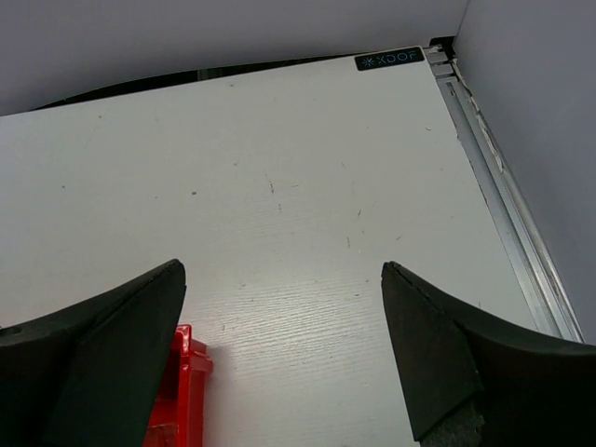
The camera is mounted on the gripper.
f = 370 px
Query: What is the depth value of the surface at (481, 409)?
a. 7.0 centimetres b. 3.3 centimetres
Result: a. 7.0 centimetres
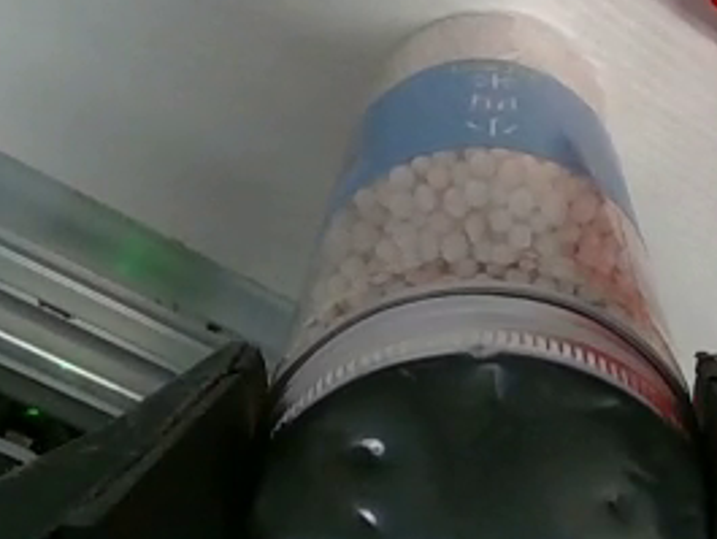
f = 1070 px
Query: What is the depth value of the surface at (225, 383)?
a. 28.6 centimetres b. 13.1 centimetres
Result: b. 13.1 centimetres
